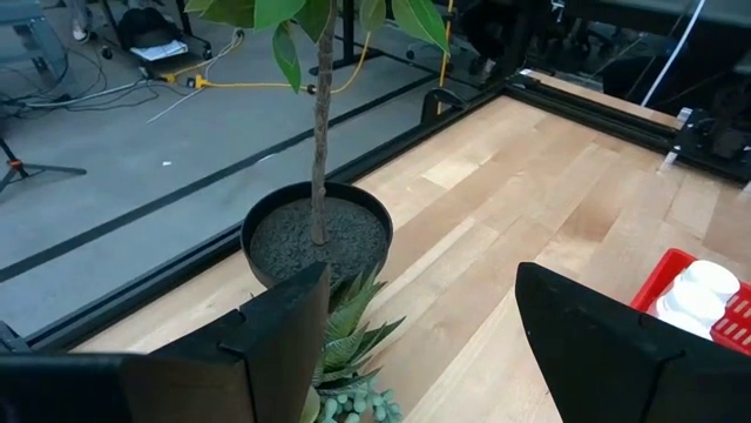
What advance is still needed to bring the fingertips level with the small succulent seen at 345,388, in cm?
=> Approximately 9 cm
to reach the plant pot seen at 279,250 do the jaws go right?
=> No
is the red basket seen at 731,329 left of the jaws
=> No
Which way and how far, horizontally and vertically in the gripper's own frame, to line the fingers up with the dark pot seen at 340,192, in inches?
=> Left by 2 in, then down by 2 in
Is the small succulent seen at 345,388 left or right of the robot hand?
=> Left
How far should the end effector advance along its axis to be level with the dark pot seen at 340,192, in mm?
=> Approximately 247 mm
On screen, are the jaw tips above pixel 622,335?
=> Yes
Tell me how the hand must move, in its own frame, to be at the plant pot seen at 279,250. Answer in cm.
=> Left by 9 cm, then down by 8 cm, then forward by 18 cm
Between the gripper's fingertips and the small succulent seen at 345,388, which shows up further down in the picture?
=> The small succulent seen at 345,388
